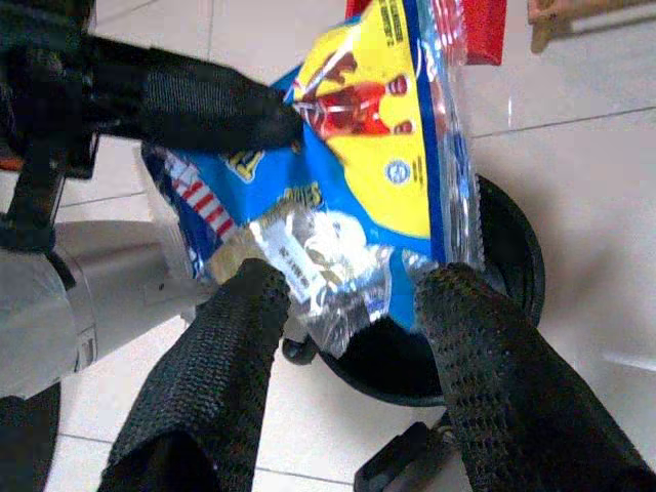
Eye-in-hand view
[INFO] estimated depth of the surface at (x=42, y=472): 92 cm
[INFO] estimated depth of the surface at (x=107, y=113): 12 cm
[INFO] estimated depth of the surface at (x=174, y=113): 13 cm
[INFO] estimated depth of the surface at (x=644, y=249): 55 cm
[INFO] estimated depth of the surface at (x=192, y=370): 6 cm
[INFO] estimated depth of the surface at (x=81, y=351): 23 cm
